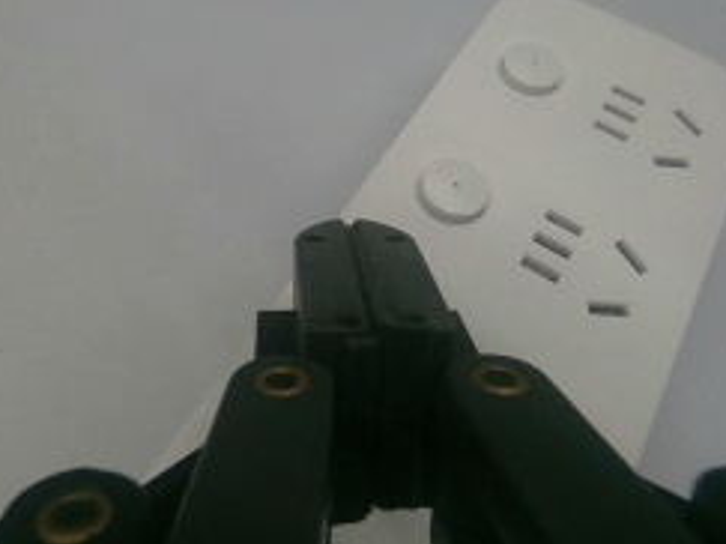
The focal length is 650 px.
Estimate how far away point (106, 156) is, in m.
0.17
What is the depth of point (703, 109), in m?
0.15
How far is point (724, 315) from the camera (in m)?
0.16
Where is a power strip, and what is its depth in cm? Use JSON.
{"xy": [605, 189], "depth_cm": 13.9}
